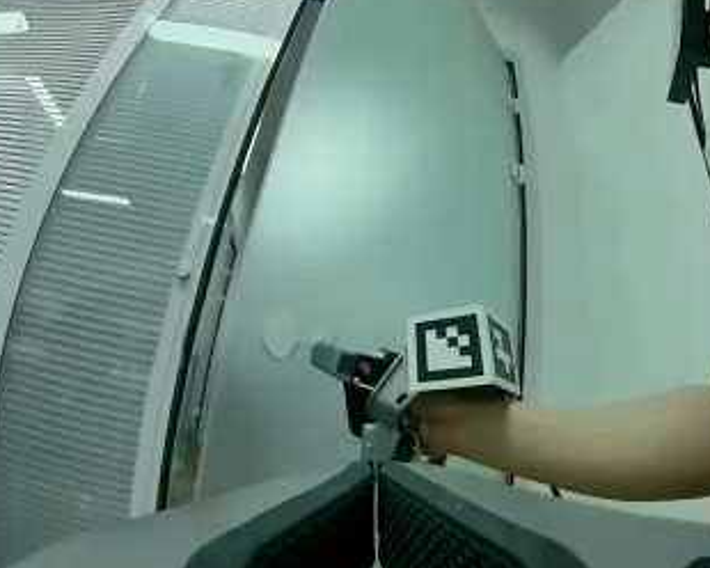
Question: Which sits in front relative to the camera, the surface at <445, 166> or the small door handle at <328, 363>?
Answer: The small door handle at <328, 363>.

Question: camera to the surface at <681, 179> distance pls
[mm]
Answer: I'd estimate 704 mm.

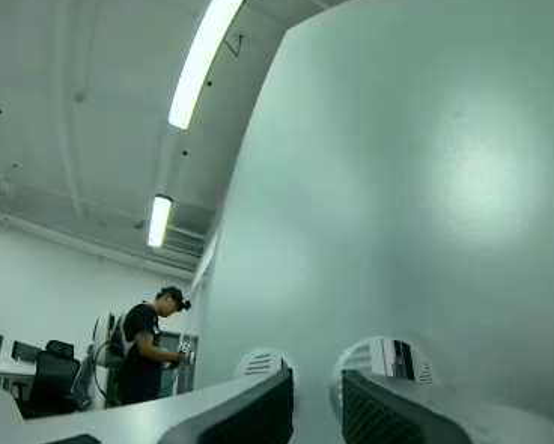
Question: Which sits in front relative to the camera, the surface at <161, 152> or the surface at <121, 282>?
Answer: The surface at <161, 152>.

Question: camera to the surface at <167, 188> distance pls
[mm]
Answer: I'd estimate 3600 mm.

